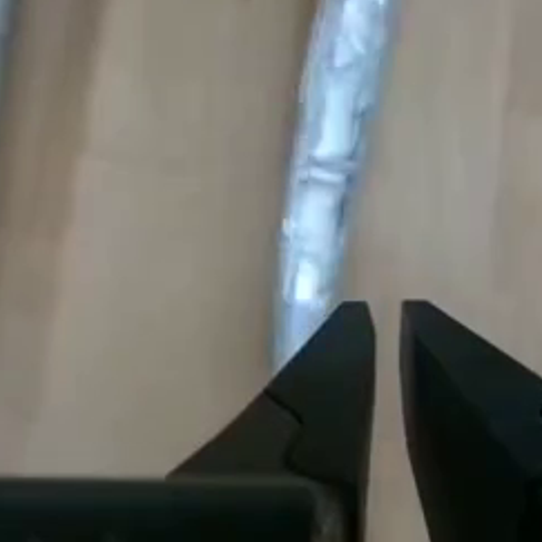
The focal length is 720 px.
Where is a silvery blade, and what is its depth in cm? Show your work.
Location: (333, 224)
Endpoints: (297, 127), (366, 142)
Size in pixels = sqrt((366 - 297)^2 + (142 - 127)^2) = 71 px
Actual size: about 1.6 cm
Distance = focal length * actual size / size in pixels = 720 * 1.6 / 71 = 16.2 cm
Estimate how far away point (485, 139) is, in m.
0.16
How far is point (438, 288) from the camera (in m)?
0.16
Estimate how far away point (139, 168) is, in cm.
16.2
